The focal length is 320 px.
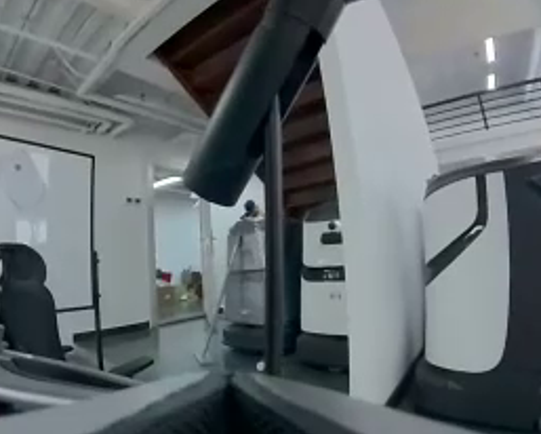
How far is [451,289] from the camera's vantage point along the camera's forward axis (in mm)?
1184

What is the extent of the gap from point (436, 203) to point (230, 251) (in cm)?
165.8

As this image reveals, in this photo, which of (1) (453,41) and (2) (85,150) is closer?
(2) (85,150)

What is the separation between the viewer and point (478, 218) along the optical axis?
112.5cm

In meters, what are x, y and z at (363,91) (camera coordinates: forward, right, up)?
(1.426, 0.441, 0.584)

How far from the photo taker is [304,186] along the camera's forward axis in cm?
317.4

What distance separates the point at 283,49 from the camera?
173 millimetres

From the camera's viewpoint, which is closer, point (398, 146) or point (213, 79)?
point (398, 146)

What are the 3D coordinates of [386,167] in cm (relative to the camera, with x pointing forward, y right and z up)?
(154.1, 57.5, 24.3)

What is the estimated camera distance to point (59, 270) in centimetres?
144.7

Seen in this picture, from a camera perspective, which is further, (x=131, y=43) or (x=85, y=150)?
(x=85, y=150)

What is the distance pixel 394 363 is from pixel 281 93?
1511 millimetres

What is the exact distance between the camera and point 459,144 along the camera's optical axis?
18.181 ft

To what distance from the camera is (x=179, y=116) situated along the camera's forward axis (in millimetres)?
3171

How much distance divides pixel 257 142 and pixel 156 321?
3722 millimetres

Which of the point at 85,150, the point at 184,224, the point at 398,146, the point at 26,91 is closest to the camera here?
the point at 398,146

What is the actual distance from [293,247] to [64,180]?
5.408 feet

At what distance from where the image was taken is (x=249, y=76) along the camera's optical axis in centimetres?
18.1

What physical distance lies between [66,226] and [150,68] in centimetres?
149.5

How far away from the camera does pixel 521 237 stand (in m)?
1.014

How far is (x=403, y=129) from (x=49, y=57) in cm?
293.2

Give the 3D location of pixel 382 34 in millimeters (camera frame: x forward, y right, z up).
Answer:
(2286, 907, 1431)

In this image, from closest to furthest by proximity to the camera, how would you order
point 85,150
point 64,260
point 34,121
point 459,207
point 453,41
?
1. point 459,207
2. point 64,260
3. point 34,121
4. point 85,150
5. point 453,41
